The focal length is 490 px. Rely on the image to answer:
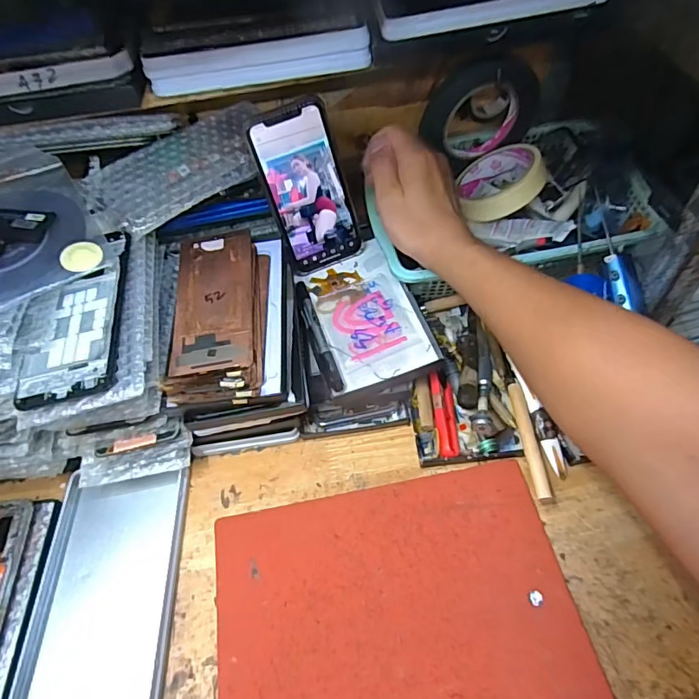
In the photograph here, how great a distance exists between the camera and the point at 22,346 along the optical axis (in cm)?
35.1

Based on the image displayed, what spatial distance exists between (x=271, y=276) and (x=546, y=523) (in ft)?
1.00

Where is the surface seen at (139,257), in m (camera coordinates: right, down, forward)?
(-0.175, -0.076, 0.411)

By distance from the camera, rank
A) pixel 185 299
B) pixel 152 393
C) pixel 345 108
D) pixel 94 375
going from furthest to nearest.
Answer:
pixel 345 108 > pixel 185 299 > pixel 152 393 > pixel 94 375

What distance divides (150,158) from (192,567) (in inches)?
13.78

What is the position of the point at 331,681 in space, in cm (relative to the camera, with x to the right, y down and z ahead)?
(-1.2, 22.3, 33.1)

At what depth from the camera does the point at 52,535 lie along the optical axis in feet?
1.30

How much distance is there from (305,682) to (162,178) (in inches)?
15.95

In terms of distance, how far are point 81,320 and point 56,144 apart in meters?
0.15

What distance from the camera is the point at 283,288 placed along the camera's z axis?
0.43 metres

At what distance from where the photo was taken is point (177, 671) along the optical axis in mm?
345

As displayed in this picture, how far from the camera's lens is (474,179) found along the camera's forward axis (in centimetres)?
54.1

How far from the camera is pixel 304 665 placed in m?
0.34

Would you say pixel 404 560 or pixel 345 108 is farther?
pixel 345 108

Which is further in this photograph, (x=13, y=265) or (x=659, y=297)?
(x=659, y=297)

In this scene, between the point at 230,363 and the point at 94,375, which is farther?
the point at 230,363

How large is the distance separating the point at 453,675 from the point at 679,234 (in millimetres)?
355

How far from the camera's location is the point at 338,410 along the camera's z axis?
17.54 inches

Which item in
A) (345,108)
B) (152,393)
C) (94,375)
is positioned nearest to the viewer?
(94,375)

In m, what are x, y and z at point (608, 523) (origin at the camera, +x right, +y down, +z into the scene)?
(0.199, 0.134, 0.378)

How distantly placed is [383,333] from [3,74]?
1.153 ft

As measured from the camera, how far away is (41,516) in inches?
15.72

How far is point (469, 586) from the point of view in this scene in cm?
35.7
